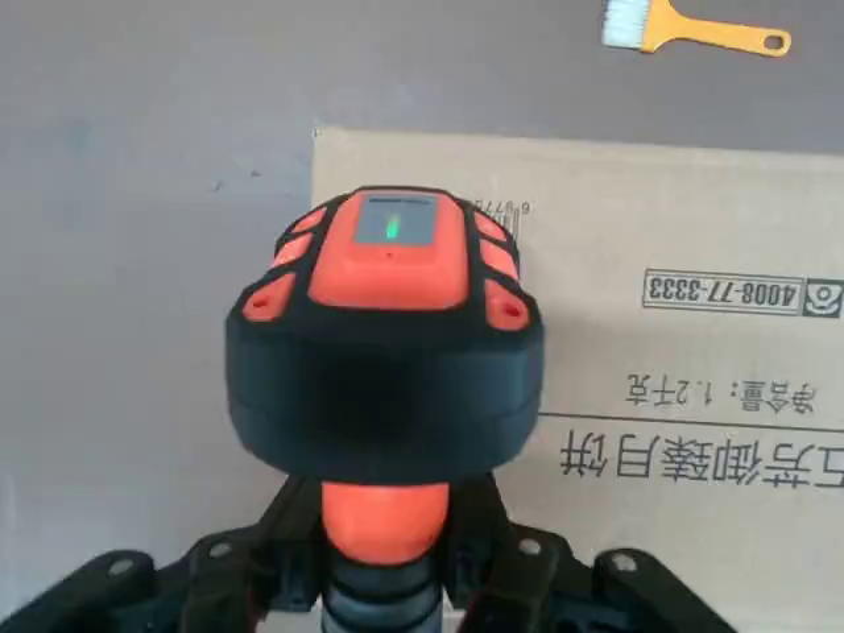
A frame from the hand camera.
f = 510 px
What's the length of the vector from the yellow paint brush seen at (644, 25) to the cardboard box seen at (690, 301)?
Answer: About 306 millimeters, straight-line.
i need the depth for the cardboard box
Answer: Approximately 198 millimeters.
